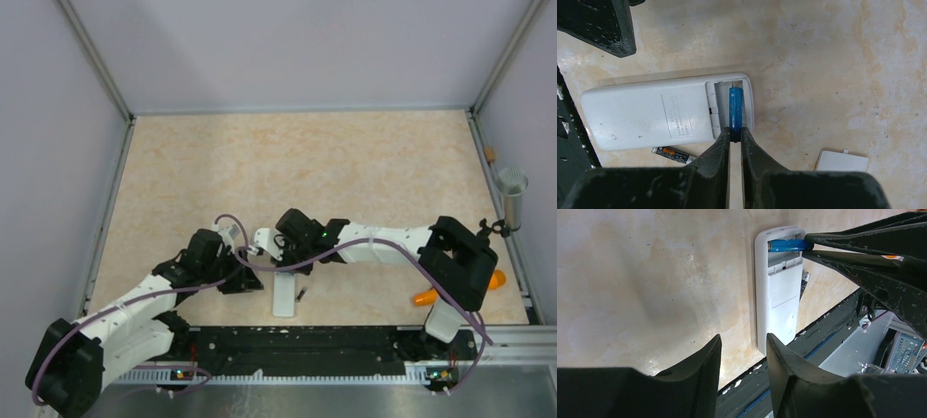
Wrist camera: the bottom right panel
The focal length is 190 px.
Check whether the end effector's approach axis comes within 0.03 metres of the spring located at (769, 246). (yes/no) no
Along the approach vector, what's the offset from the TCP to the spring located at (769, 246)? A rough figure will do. ~6 centimetres
